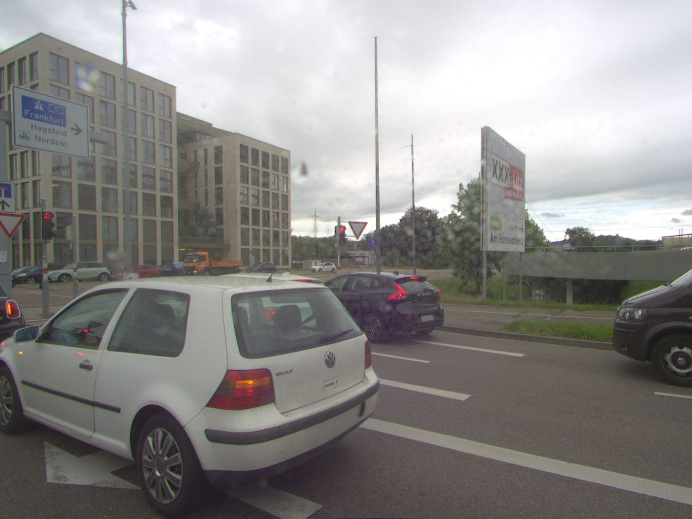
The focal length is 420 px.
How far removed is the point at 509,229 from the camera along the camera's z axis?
16735mm

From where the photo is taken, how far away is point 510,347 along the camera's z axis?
324 inches

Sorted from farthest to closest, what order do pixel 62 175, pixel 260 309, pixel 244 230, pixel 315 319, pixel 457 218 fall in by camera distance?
pixel 244 230 → pixel 62 175 → pixel 457 218 → pixel 315 319 → pixel 260 309

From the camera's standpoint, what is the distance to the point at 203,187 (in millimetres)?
80079

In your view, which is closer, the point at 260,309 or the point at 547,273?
the point at 260,309

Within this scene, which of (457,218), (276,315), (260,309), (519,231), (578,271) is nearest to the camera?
(260,309)

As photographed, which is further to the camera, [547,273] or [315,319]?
[547,273]

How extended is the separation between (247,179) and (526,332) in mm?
73444

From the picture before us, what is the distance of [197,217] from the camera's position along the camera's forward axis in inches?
2900

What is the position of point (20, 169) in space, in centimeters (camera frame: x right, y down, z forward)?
(-3905, -1039, 5414)

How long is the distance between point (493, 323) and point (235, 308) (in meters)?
9.07

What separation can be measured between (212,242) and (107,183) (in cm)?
1957

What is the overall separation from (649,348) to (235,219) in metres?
74.3

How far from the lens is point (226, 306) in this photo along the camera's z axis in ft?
9.05

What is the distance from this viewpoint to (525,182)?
18506 mm

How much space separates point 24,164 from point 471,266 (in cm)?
5457

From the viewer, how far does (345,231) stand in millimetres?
17567

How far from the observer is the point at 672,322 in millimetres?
5387

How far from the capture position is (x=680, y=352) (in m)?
5.35

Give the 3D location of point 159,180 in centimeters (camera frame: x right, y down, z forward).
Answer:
(-2651, -1088, 6284)

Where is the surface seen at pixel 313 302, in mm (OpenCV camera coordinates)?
(-276, 362, 3724)

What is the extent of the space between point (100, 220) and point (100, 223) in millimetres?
360

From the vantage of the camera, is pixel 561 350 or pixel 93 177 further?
pixel 93 177
